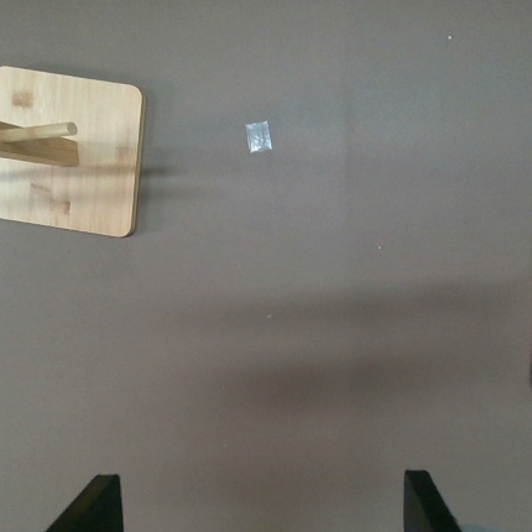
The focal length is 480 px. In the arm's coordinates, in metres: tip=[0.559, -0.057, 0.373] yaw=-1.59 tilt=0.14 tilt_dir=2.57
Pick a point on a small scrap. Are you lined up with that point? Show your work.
Small scrap: pixel (259, 137)
Where the gripper would land: (312, 286)
Error right in the picture: about -0.054 m
Error up in the picture: about 0.161 m
Picture right, in the arm's axes = (cos(yaw), sin(yaw)) = (cos(-1.59), sin(-1.59)) = (-0.019, -1.000)
Picture up, in the arm's axes = (-sin(yaw), cos(yaw)) = (1.000, -0.019)
Move = error right * picture right + error up * picture up = -0.054 * (-0.019, -1.000) + 0.161 * (1.000, -0.019) = (0.162, 0.051) m
Target = tip + move = (0.559, -0.057) + (0.162, 0.051) = (0.721, -0.006) m
Length of the move = sqrt(0.162^2 + 0.051^2) = 0.170 m
Lined up (within 0.02 m)? 0.170 >= 0.02, so no
